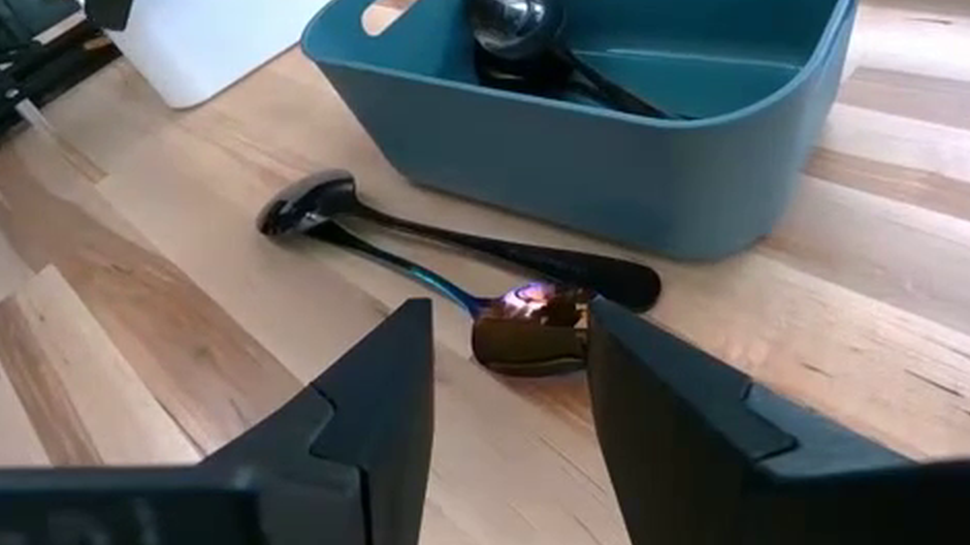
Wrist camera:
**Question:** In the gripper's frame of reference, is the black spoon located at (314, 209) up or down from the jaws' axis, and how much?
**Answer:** Down: 5.4 cm.

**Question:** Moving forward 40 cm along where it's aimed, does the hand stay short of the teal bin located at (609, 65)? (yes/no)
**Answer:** No.

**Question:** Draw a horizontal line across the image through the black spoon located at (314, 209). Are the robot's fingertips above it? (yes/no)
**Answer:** No.

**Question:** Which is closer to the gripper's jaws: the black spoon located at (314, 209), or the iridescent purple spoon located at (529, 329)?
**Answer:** The iridescent purple spoon.

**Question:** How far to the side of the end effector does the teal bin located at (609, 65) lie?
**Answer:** Right: 6.7 cm.

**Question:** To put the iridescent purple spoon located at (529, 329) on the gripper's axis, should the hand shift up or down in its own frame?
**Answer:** Down.

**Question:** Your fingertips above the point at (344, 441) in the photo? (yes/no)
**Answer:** Yes.

